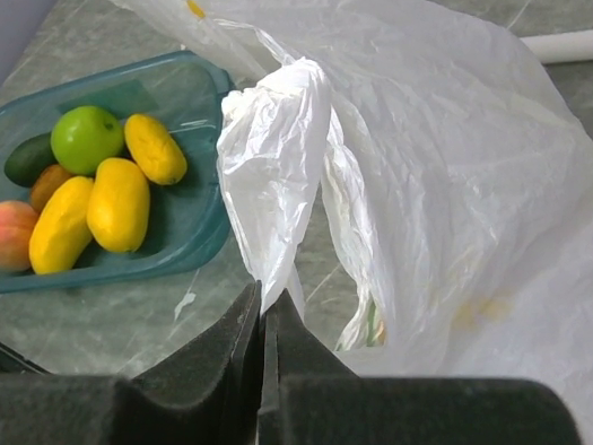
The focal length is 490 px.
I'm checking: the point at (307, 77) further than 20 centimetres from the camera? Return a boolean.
false
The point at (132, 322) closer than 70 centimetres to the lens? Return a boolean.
true
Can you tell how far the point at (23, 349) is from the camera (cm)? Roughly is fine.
The camera sees the point at (23, 349) at a depth of 54 centimetres.
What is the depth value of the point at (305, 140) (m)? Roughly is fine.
In this image, the depth of the point at (305, 140) is roughly 0.12 metres.
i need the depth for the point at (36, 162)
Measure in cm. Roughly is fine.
The distance between the lens and the point at (36, 162) is 58 centimetres.
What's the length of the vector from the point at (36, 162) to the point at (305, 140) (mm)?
Taking depth into account, the point at (36, 162) and the point at (305, 140) are 566 millimetres apart.
